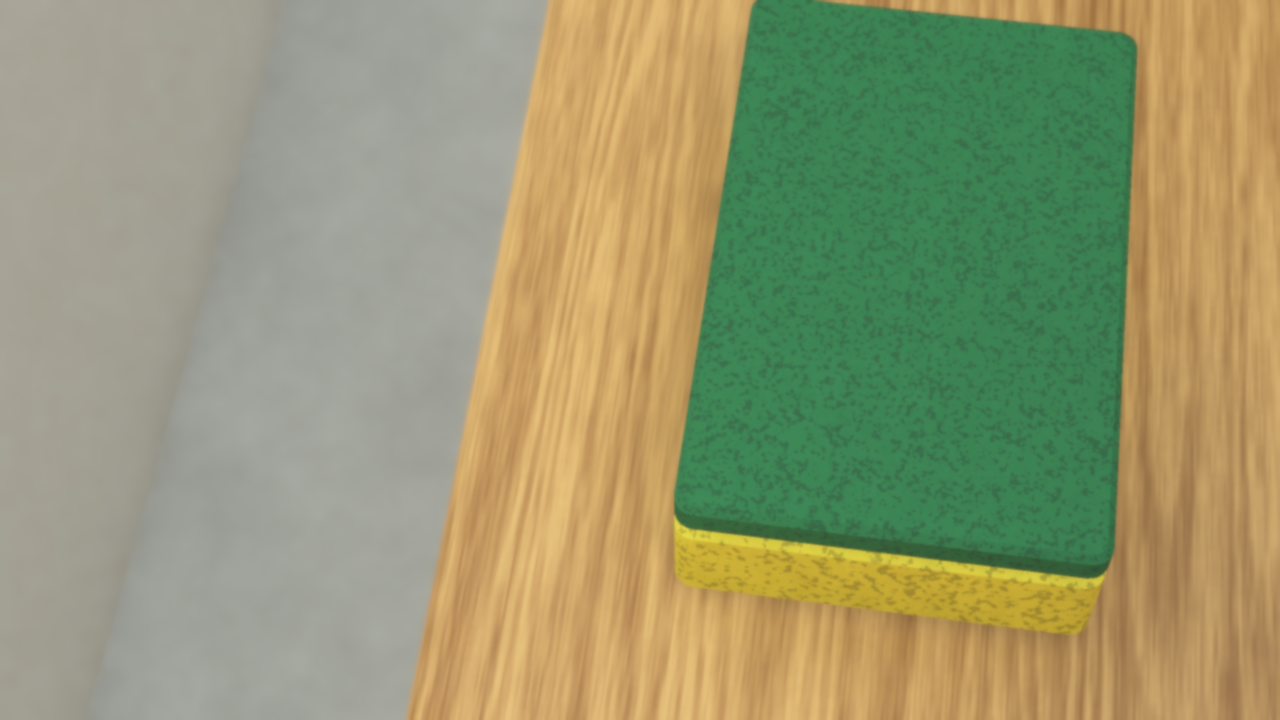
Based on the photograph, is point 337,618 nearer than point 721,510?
No

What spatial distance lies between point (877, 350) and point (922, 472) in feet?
0.063

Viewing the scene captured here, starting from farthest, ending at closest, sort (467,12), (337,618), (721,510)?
1. (467,12)
2. (337,618)
3. (721,510)

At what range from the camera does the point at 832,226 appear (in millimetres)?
311

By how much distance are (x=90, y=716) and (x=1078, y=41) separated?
0.883 m

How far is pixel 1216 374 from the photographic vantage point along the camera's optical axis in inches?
12.85

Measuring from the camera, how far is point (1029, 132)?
319 mm

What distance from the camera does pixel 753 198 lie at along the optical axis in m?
0.314

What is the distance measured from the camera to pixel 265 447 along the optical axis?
1.190 metres

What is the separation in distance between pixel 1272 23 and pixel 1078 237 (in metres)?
0.074

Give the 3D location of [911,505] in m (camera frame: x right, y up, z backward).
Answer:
(0.035, -0.019, -0.289)

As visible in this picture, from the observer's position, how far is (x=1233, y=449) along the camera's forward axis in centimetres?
32.0

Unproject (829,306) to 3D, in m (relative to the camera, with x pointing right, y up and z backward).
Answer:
(0.026, 0.007, -0.305)

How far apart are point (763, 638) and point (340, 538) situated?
87.4 centimetres

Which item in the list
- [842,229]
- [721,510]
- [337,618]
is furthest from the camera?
[337,618]

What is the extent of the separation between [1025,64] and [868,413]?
0.063m

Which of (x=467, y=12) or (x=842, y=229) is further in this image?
(x=467, y=12)

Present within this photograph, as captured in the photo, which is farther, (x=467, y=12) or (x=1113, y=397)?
(x=467, y=12)

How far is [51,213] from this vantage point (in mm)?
989

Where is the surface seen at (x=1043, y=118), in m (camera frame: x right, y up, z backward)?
(0.057, 0.034, -0.320)

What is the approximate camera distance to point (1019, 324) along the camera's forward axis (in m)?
0.303

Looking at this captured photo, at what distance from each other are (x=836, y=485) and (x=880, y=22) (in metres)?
0.077

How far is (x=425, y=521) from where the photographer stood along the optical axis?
1.166 metres
